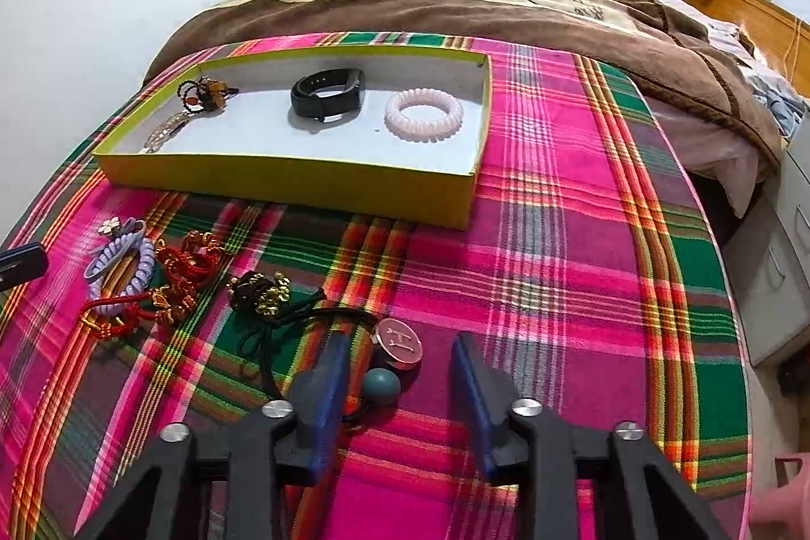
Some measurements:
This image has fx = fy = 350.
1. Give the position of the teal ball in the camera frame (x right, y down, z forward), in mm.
(-6, 43, 111)
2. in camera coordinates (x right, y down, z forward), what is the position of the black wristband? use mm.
(-60, -102, 214)
